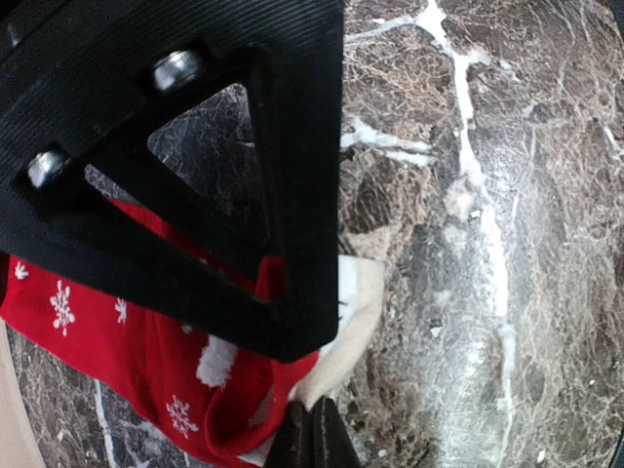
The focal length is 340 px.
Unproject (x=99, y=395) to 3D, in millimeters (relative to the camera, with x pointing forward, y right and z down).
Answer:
(123, -94, 74)

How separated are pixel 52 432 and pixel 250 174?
17.7 cm

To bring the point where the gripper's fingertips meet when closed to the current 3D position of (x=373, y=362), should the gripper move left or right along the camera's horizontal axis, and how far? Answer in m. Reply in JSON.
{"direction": "right", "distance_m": 0.021}

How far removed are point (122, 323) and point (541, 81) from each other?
0.650 ft

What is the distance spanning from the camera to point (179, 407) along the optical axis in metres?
0.094

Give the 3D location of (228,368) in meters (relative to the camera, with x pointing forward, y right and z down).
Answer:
(0.092, -0.022, 0.039)

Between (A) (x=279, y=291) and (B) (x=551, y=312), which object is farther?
(B) (x=551, y=312)

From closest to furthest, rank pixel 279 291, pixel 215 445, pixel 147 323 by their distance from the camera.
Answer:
pixel 279 291 < pixel 215 445 < pixel 147 323

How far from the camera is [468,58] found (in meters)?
0.114

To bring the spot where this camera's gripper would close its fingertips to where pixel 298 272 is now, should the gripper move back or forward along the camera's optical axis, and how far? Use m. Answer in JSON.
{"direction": "back", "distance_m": 0.029}

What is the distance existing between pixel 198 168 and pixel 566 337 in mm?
156

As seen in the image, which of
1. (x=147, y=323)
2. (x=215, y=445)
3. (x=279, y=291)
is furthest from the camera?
(x=147, y=323)

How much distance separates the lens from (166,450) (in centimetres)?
11.3

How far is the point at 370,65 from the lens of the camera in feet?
0.398

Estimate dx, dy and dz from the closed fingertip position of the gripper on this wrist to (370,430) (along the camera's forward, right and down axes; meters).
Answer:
(0.010, 0.021, 0.015)

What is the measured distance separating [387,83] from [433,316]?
0.088 metres

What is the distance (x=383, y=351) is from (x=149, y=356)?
8.3 cm

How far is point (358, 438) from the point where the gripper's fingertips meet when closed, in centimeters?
2.7

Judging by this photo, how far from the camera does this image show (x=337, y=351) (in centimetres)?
8.6

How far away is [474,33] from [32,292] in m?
0.238

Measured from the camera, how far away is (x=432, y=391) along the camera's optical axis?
0.324 ft

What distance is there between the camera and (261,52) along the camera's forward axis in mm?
38

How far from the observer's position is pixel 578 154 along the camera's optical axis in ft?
0.325

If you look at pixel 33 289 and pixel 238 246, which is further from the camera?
pixel 33 289

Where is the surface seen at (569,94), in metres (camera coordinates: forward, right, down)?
(0.103, 0.114, -0.060)

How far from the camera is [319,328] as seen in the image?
69 millimetres

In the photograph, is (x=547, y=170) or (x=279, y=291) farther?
(x=547, y=170)
